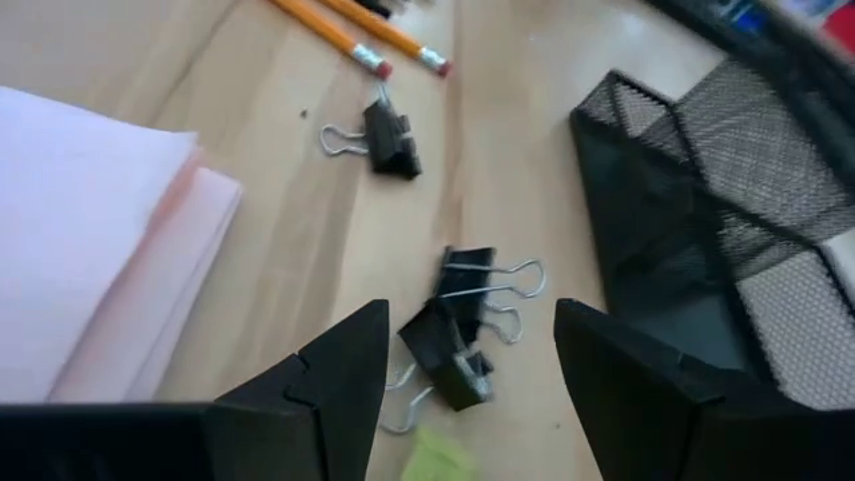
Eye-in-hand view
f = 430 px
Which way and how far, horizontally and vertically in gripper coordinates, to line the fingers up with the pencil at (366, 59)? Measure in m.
0.042m to the left; 0.065m up.
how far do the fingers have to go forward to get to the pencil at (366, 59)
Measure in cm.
Roughly 13.3cm.
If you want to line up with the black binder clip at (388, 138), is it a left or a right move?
Left.
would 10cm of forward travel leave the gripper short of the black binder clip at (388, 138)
No.
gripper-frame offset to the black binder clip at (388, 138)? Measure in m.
0.028m to the left; 0.033m up; 0.087m forward.
